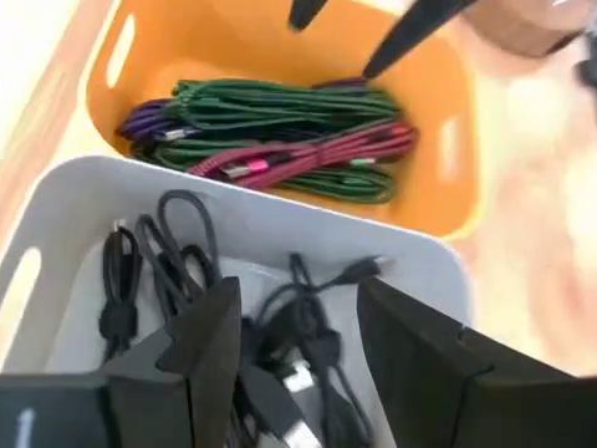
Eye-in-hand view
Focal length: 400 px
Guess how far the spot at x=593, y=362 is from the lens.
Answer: From the lens, the spot at x=593, y=362 is about 12.3 in away.
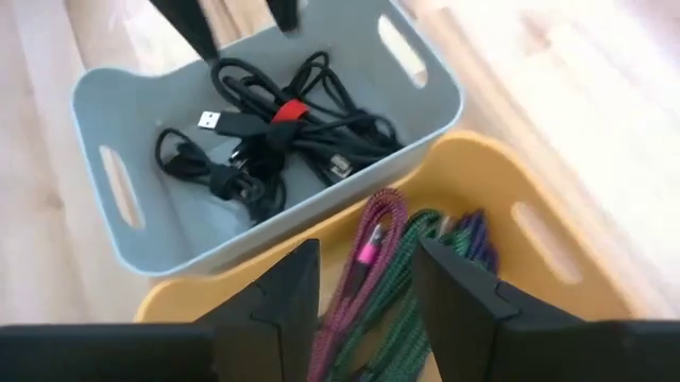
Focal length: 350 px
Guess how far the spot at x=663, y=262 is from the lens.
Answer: From the lens, the spot at x=663, y=262 is about 9.0 in away.
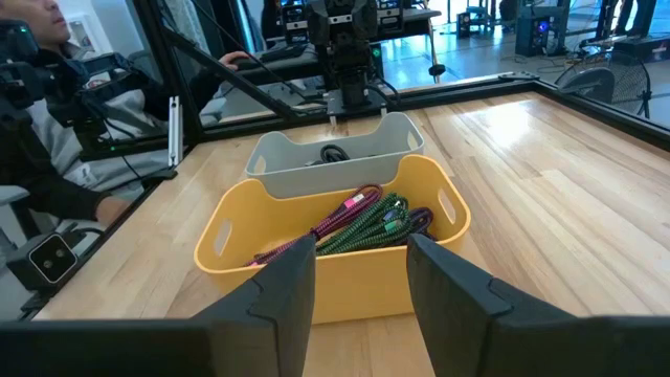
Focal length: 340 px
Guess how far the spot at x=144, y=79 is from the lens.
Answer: From the lens, the spot at x=144, y=79 is about 28.2 in away.
